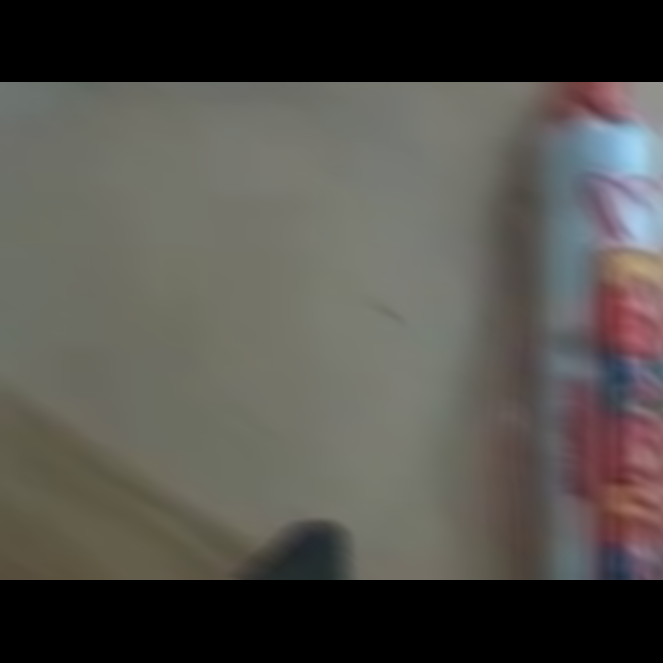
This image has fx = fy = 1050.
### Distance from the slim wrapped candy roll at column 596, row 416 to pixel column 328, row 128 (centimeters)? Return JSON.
{"value_cm": 4.1}

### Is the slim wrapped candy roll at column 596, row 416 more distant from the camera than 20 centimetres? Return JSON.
{"value": false}

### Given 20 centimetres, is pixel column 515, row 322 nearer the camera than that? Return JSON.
{"value": true}

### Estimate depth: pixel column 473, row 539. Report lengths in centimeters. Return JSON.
{"value_cm": 11.1}

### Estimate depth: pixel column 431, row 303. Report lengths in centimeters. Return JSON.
{"value_cm": 11.2}

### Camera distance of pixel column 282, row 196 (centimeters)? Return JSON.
{"value_cm": 11.1}

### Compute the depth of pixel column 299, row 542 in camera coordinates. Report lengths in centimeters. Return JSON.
{"value_cm": 10.0}

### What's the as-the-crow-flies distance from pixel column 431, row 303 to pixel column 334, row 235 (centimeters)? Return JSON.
{"value_cm": 1.2}

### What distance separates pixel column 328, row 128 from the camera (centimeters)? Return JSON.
{"value_cm": 11.2}

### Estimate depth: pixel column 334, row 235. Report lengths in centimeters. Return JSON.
{"value_cm": 11.1}

